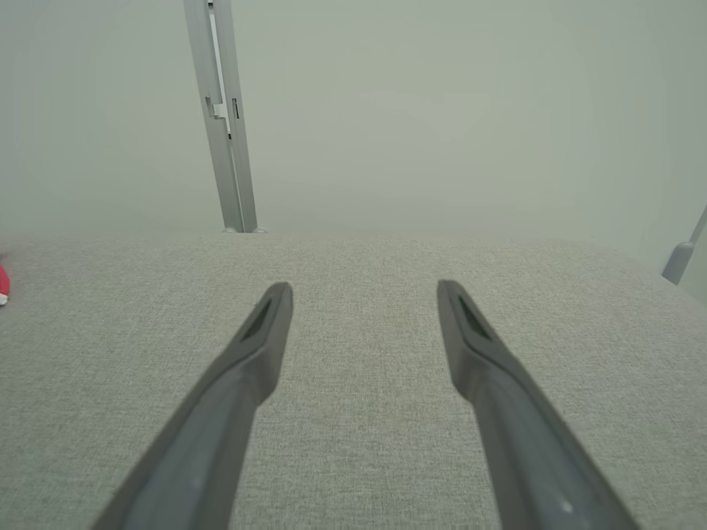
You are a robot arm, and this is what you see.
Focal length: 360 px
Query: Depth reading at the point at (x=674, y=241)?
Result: 0.780 meters.
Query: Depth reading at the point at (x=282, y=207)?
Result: 0.773 meters.
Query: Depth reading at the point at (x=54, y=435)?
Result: 0.211 meters.
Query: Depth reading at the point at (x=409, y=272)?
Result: 0.383 meters.
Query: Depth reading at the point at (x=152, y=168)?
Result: 0.738 meters.
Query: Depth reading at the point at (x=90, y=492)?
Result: 0.186 meters.
